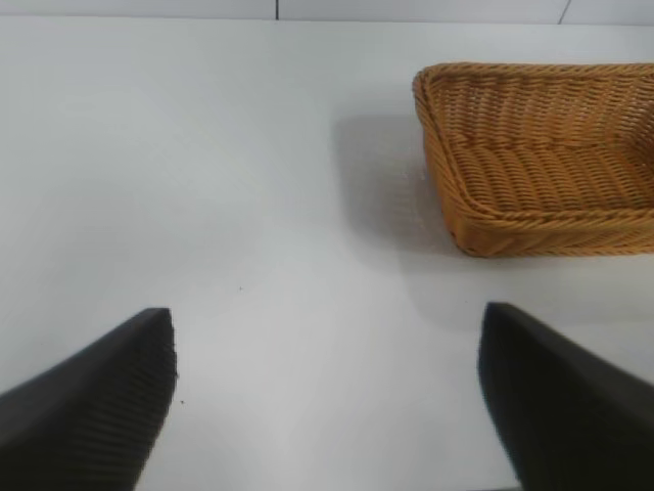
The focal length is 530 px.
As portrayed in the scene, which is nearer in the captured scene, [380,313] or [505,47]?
[380,313]

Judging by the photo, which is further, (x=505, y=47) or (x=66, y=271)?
(x=505, y=47)

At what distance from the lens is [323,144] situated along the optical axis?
21.08 inches

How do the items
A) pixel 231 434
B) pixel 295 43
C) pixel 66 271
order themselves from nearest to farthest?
pixel 231 434
pixel 66 271
pixel 295 43

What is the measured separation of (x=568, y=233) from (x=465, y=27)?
0.411 metres

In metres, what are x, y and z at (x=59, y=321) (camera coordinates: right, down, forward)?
(-0.199, 0.065, 0.387)

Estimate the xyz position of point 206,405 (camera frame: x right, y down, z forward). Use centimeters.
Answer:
(-8.6, 11.7, 35.9)

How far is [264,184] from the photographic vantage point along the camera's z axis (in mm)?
493

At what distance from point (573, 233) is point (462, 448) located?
17.8 centimetres

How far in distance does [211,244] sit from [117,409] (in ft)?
1.161

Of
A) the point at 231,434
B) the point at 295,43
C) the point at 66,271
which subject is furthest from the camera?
the point at 295,43

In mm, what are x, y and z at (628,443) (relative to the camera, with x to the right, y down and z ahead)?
(38, 27, 69)

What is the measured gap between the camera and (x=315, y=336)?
39.7cm

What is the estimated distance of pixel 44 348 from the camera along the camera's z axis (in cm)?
37.4

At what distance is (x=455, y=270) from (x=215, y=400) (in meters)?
0.219

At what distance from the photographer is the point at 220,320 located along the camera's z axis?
39.8 centimetres

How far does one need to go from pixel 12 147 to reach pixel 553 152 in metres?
0.522

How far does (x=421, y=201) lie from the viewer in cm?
49.6

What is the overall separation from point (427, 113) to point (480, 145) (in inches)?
4.19

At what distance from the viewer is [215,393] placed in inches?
14.33

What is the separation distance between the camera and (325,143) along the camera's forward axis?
0.537 m

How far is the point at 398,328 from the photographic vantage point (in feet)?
1.336

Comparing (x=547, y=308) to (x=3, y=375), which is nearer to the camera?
(x=3, y=375)
